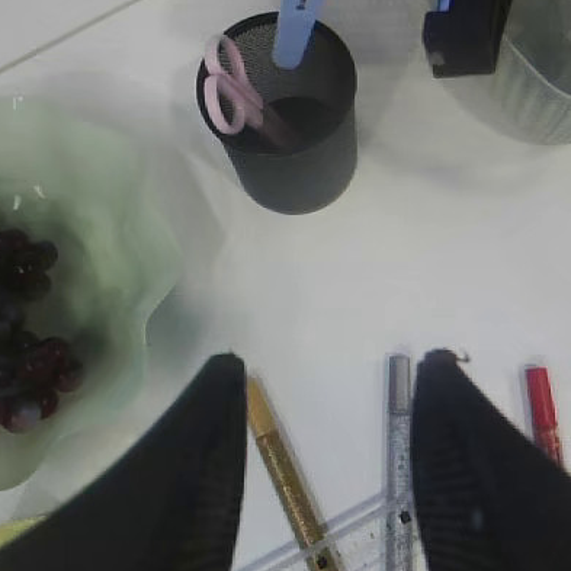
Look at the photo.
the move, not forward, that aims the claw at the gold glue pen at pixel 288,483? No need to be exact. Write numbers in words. two centimetres left, twenty-one centimetres down
